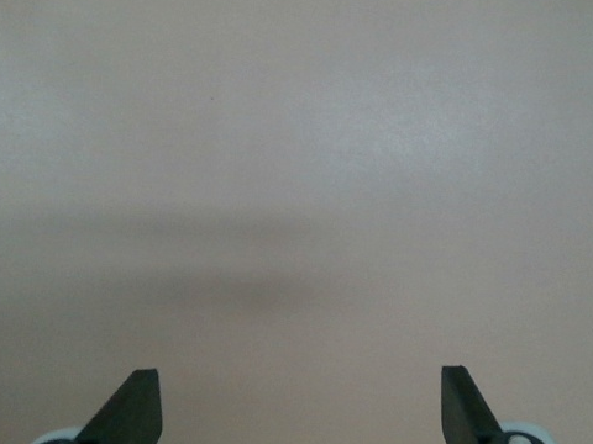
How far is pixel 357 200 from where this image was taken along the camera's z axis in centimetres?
60.5

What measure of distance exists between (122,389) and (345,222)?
1.589 feet

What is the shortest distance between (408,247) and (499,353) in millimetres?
189

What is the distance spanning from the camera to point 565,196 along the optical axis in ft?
1.93

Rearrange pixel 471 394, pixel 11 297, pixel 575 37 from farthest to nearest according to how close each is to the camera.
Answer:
pixel 11 297 → pixel 575 37 → pixel 471 394

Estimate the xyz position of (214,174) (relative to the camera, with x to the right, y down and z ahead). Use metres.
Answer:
(-0.103, -0.060, 0.611)

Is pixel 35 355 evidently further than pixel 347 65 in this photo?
Yes

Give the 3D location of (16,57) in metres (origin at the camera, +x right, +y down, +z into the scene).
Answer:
(-0.346, -0.205, 0.606)

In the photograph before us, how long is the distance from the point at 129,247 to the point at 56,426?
0.26 meters

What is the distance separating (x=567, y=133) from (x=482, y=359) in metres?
0.31

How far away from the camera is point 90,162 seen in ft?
2.02

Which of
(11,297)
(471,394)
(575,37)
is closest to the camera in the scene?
(471,394)

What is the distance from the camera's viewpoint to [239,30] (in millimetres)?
588

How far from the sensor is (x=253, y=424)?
2.123ft

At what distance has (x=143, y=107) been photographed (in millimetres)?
606

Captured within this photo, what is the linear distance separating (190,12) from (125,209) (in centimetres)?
25.9

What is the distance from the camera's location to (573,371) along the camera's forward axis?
0.61m

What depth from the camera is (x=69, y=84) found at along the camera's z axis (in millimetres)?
607

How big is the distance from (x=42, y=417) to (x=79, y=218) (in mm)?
267

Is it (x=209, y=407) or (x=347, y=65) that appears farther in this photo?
(x=209, y=407)

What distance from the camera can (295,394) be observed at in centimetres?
63.9

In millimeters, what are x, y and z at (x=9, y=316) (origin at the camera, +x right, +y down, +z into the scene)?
(-367, 120, 643)

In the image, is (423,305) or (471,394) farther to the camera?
(423,305)
